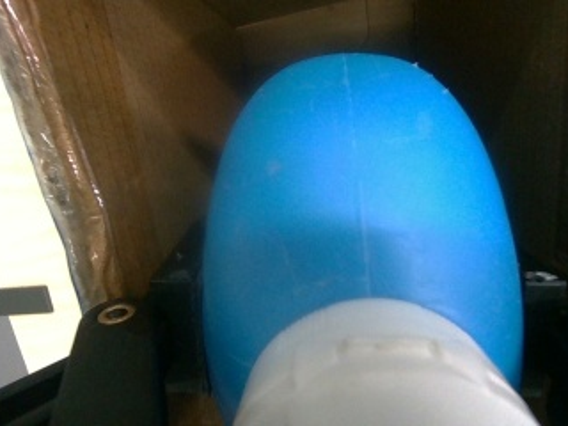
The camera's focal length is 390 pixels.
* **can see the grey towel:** nope
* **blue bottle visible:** yep
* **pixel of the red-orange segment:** not in view
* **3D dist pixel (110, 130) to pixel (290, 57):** 15.0 cm
